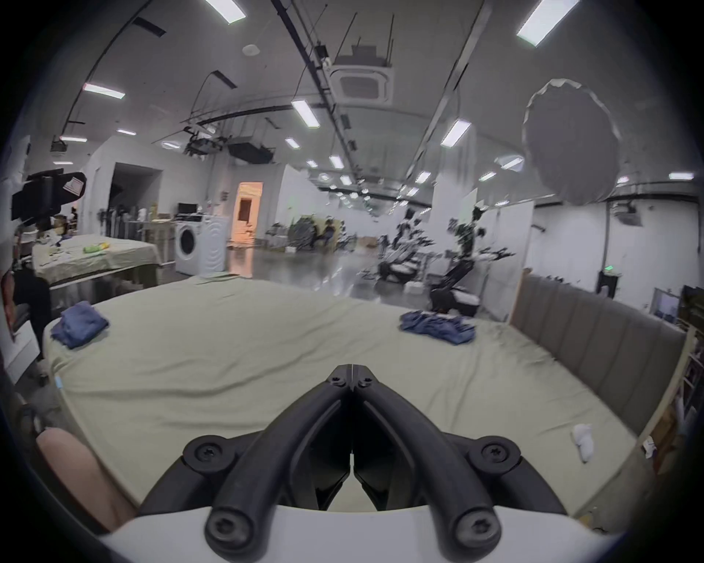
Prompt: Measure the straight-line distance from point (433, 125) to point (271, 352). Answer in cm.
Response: Around 635.9 cm.

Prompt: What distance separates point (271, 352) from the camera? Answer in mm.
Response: Around 523 mm.

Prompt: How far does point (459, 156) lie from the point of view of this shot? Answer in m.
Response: Around 5.292 m.

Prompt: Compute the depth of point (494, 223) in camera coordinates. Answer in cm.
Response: Around 308.7 cm.

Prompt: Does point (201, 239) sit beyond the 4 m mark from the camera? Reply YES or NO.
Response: NO.

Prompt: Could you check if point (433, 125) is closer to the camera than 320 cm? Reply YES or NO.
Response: NO.

